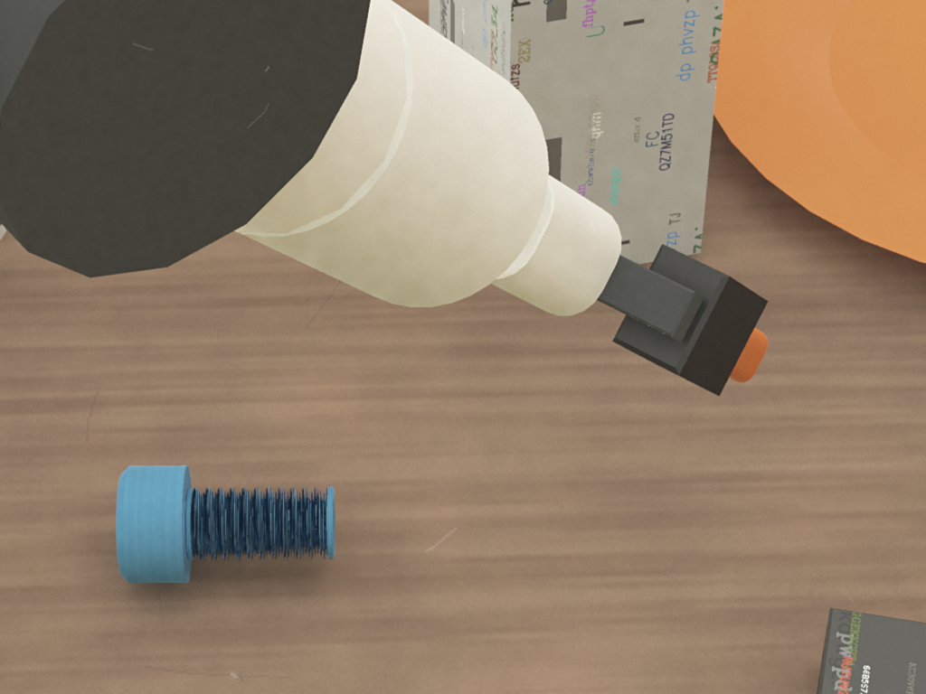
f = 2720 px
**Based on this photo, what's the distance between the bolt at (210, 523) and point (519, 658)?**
roughly 8.8cm

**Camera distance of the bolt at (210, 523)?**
roughly 71.1cm

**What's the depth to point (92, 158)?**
roughly 39.3cm

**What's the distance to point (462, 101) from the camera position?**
roughly 49.0cm

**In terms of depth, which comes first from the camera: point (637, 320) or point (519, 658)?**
point (637, 320)

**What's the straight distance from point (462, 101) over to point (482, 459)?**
roughly 27.5cm

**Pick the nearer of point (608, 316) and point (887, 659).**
point (887, 659)

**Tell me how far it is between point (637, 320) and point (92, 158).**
roughly 18.6cm

